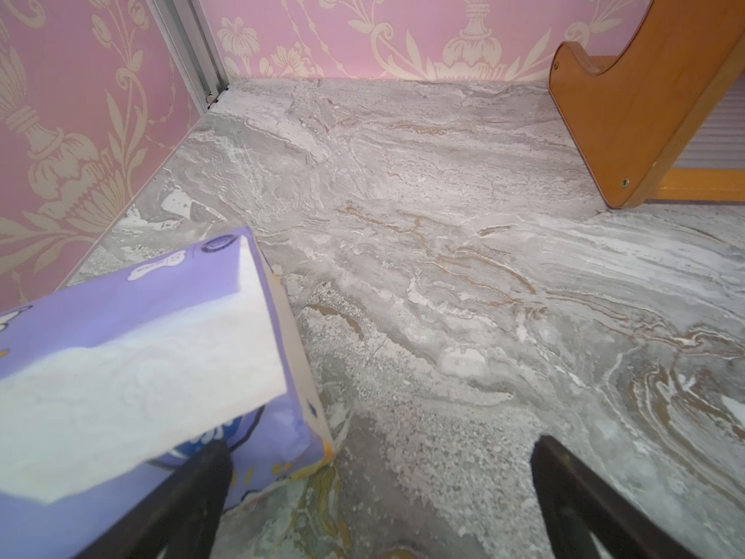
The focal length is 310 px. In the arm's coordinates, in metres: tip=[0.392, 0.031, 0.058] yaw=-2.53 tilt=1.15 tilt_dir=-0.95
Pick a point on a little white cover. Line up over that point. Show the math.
Little white cover: at (94, 410)
Spot straight below the gripper: (384, 478)
Error right in the picture: about -0.077 m
Error up in the picture: about 0.007 m
Picture right, in the arm's axes = (cos(yaw), sin(yaw)) = (cos(-2.53), sin(-2.53)) = (-0.819, -0.574)
Picture up, in the arm's axes = (-sin(yaw), cos(yaw)) = (0.574, -0.819)
Move = error right * picture right + error up * picture up = -0.077 * (-0.819, -0.574) + 0.007 * (0.574, -0.819) = (0.067, 0.038) m
Goal = tip + move = (0.392, 0.031) + (0.067, 0.038) = (0.459, 0.069) m
Length of the move = sqrt(0.067^2 + 0.038^2) = 0.077 m
Lined up to begin with (within 0.02 m)? 0.077 >= 0.02, so no
